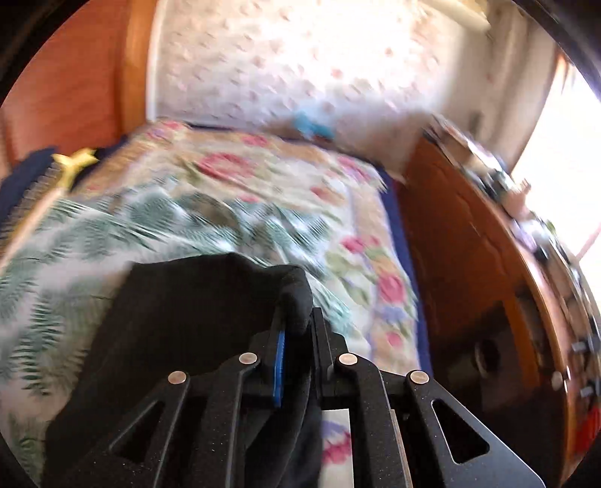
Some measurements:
Checking: how far is the spot at 470,255 from my camera right now (centimetres)? Just the number.
96.5
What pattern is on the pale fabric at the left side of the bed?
Green fern-like leaves.
How far from the spot at 470,255 is the black garment at 180,323 (centimetres)? Just the number.
123.9
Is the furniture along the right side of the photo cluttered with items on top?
Yes, its top is covered with assorted items.
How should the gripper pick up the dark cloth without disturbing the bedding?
Pinch a raised fold and lift gently.
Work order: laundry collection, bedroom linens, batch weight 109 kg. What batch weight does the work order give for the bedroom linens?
The work order gives a batch weight of 109 kg.
